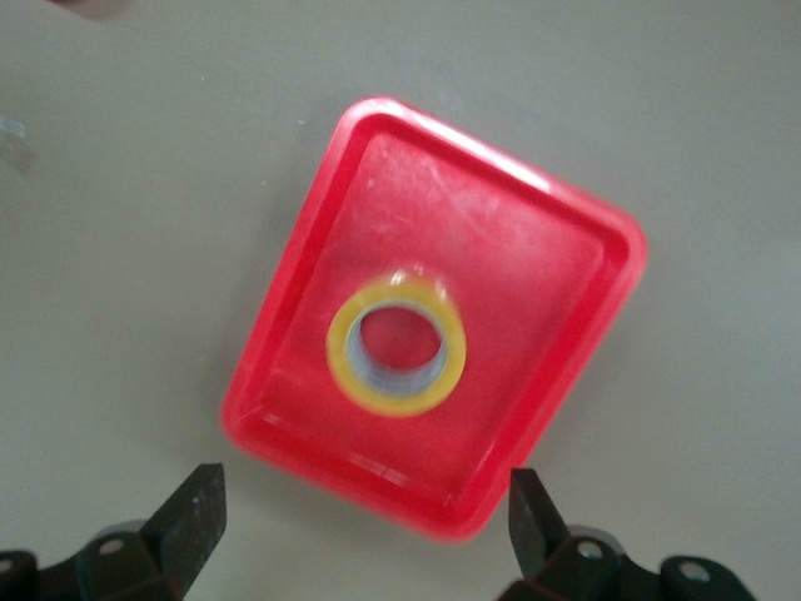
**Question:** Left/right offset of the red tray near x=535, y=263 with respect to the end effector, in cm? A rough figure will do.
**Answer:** right 12 centimeters

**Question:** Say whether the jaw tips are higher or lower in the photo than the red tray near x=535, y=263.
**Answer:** lower

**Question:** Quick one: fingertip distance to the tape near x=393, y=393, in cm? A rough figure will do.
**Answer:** 24 centimeters

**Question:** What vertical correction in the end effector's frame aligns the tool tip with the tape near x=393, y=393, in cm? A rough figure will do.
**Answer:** down 4 centimeters

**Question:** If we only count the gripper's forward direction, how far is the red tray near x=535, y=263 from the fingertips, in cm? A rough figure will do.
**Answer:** 25 centimeters

